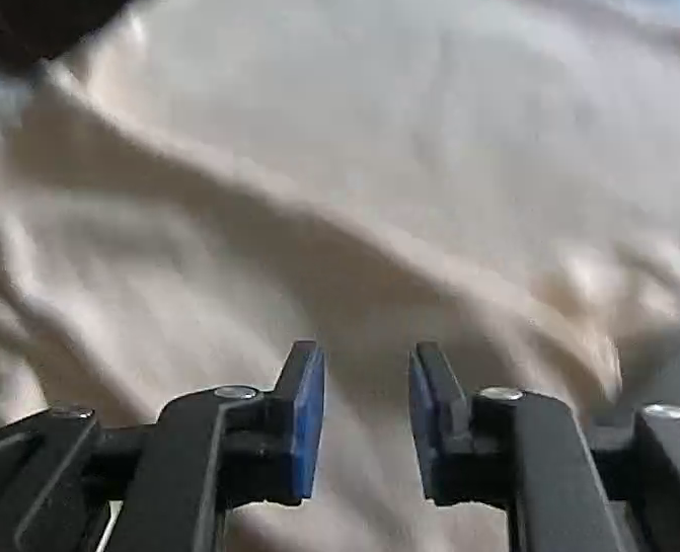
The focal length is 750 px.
**Question:** I want to know how far point (462, 218) is from the camera.
**Answer:** It's 10.2 inches away.

**Question:** point (591, 374) or point (312, 160) nearer to camera
**Answer:** Point (591, 374) is closest.

**Question:** Depth estimate for the cream garment near (364, 136), please.
**Answer:** Around 11.2 inches.

**Question:** What's the distance from my viewpoint to point (205, 273)?
**Answer:** That's 9.7 inches.

**Question:** How far away from the viewer does point (161, 86) sit?
**Answer:** Point (161, 86) sits about 12.1 inches away.

**Question:** Check whether point (115, 24) lies at a greater depth than point (445, 284).
**Answer:** yep

**Question:** I'd like to know the distance between the cream garment near (364, 136) and point (161, 86).
**Answer:** Somewhere around 3.7 inches.

**Question:** If I drew a straight line from point (115, 24) to point (591, 374), how long would it be?
**Answer:** Somewhere around 11.3 inches.

